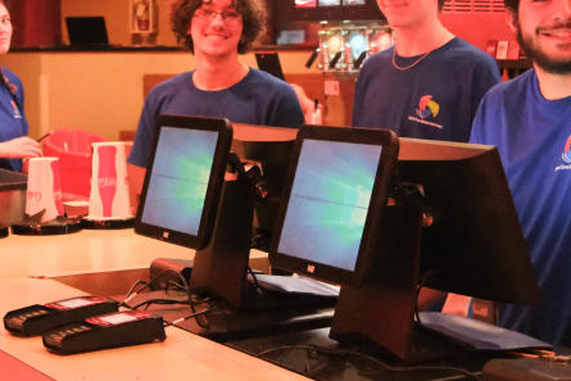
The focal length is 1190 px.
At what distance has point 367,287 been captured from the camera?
2012 millimetres

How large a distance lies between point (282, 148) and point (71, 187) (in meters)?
2.61

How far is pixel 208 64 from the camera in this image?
3638 mm

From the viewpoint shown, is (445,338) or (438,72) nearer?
(445,338)

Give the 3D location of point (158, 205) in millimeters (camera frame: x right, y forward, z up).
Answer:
(-266, 2516, -32)

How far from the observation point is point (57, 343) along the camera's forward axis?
78.5 inches

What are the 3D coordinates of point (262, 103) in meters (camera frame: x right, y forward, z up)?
(-0.07, 3.60, 0.26)

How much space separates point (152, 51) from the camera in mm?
10274

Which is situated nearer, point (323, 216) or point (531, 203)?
point (323, 216)

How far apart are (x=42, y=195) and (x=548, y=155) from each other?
1544mm

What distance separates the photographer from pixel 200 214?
234 cm

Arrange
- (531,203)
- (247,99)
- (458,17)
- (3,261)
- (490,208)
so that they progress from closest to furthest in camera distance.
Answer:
(490,208) → (531,203) → (3,261) → (247,99) → (458,17)

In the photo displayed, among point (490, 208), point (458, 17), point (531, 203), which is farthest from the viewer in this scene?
point (458, 17)

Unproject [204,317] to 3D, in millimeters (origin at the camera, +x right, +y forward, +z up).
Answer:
(-156, 2327, -245)

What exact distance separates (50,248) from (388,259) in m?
1.36

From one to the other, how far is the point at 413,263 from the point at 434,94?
1509 mm

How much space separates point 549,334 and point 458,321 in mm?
396

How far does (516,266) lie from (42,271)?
128 centimetres

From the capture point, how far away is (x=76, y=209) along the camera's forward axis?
143 inches

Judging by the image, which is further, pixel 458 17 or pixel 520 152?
pixel 458 17

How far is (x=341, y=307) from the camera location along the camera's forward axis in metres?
2.06

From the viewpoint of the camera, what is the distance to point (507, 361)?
5.96 feet

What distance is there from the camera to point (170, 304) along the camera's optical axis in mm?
2481
